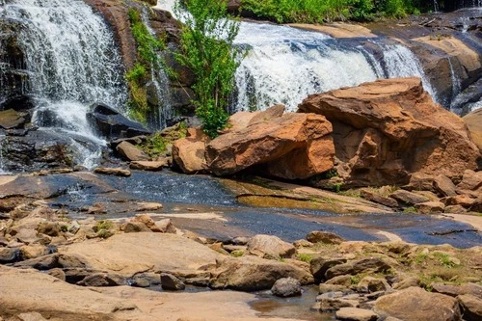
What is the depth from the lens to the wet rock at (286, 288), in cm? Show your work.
Edges: (270, 289), (301, 285)
Real size across the line of sight ≈ 29.5 cm
Size in pixels = √((301 - 270)² + (289 - 285)²) = 31 px
Focal length ≈ 1640 px
Depth = focal length × real size / size in pixels = 1640 × 29.5 / 31 = 1560.6 cm
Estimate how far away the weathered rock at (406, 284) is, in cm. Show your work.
Edges: (392, 286), (420, 280)
Real size across the line of sight ≈ 27.7 cm
Size in pixels = √((420 - 392)² + (286 - 280)²) = 29 px
Depth = focal length × real size / size in pixels = 1640 × 27.7 / 29 = 1566.5 cm
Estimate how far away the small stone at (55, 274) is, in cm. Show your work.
Edges: (46, 271), (66, 279)
Real size across the line of sight ≈ 19.6 cm
Size in pixels = √((66 - 46)² + (279 - 271)²) = 22 px
Depth = focal length × real size / size in pixels = 1640 × 19.6 / 22 = 1461.1 cm
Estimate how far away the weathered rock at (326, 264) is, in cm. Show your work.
Edges: (315, 280), (345, 258)
Real size across the line of sight ≈ 38.6 cm
Size in pixels = √((345 - 315)² + (280 - 258)²) = 37 px
Depth = focal length × real size / size in pixels = 1640 × 38.6 / 37 = 1710.9 cm
